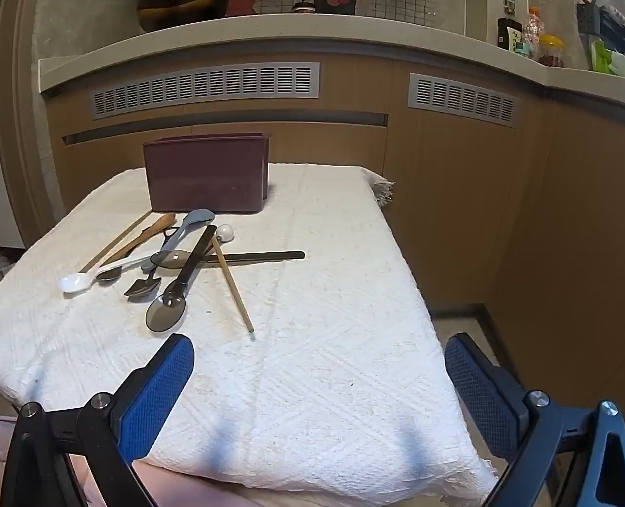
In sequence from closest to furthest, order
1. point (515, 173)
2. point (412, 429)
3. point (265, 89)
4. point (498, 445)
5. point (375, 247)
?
point (498, 445) → point (412, 429) → point (375, 247) → point (265, 89) → point (515, 173)

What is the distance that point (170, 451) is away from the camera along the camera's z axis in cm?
13.9

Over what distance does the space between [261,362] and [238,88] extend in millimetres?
567

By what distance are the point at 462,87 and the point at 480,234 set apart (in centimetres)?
39.6

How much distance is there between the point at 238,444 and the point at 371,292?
0.596 ft

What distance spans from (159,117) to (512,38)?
1.097 metres

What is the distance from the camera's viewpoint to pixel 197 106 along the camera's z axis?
57.3 centimetres

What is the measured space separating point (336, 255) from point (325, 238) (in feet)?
0.124

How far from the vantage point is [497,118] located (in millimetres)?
557

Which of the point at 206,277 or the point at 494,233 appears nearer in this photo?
the point at 206,277

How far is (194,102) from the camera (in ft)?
1.862

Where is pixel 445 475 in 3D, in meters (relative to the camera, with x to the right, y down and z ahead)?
(0.082, 0.140, 0.135)

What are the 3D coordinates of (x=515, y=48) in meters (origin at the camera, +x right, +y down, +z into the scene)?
(0.651, -0.659, 0.619)

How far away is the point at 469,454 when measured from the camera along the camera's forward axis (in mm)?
139

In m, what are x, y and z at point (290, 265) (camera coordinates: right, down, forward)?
(-0.023, 0.012, 0.313)

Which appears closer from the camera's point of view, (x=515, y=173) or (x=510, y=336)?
(x=515, y=173)

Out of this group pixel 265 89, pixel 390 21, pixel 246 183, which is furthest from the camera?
pixel 265 89

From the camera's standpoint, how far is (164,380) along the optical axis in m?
0.086

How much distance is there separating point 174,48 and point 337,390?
682 millimetres

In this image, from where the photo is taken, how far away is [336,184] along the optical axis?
53.2cm

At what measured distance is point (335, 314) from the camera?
0.253m

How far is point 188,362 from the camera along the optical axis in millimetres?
106

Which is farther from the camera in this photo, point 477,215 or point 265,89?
point 477,215
